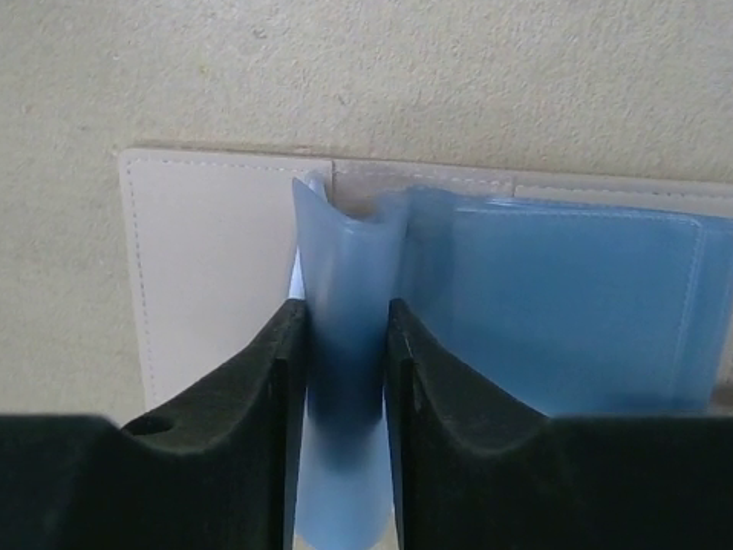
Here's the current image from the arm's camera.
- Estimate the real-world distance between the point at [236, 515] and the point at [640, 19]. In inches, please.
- 4.8 inches
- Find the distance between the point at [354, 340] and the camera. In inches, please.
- Close to 5.7 inches.
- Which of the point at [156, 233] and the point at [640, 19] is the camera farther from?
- The point at [156, 233] is the farther one.
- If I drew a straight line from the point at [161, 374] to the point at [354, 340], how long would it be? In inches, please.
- Best guess: 2.8 inches.
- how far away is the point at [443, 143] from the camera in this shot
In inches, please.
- About 5.5 inches.
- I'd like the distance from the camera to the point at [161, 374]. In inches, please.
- Somewhere near 7.1 inches.
